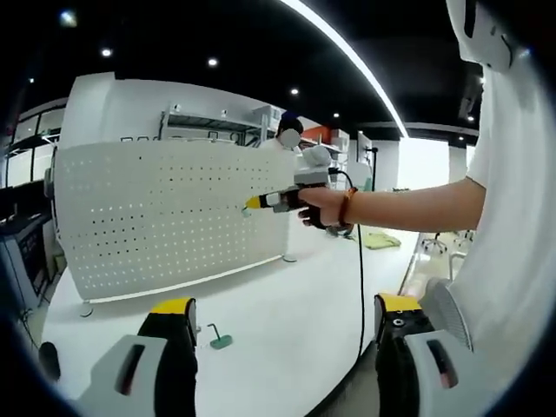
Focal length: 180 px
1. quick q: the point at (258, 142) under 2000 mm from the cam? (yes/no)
No.
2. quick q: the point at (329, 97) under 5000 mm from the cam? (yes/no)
Yes.
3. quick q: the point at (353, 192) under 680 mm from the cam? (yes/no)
Yes.
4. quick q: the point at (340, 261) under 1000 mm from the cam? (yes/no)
Yes.
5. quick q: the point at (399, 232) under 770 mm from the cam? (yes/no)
No.
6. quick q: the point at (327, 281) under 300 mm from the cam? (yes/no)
No.
